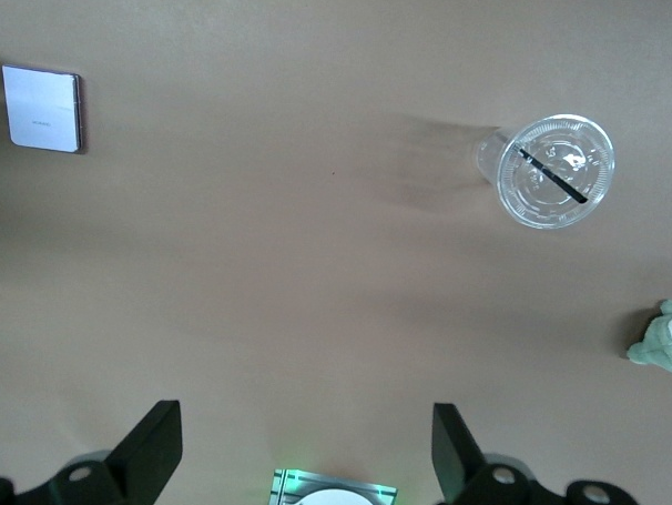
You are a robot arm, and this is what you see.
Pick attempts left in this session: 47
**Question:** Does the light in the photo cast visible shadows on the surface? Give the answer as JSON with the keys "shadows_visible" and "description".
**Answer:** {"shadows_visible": true, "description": "Soft shadows fall on the surface, including one to the left of the clear cup."}

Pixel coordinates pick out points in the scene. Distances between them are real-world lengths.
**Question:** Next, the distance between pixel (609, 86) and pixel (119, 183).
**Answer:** 22.9 inches or so.

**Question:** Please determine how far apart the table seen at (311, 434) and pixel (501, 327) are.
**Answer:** Roughly 12.7 inches.

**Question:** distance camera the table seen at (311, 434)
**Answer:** 25.4 inches from the camera.

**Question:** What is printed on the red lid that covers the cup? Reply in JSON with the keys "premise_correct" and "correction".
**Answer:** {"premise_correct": false, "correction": "The lid on the cup is clear, not red."}

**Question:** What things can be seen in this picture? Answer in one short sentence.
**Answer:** There is a clear lidded cup, a flat silvery box-like object, a pale green soft item, a green and white object at the bottom edge, and two black gripper fingers on a plain surface.

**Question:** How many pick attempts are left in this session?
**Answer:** 47 pick attempts

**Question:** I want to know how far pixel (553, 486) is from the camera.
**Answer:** Close to 26.2 inches.

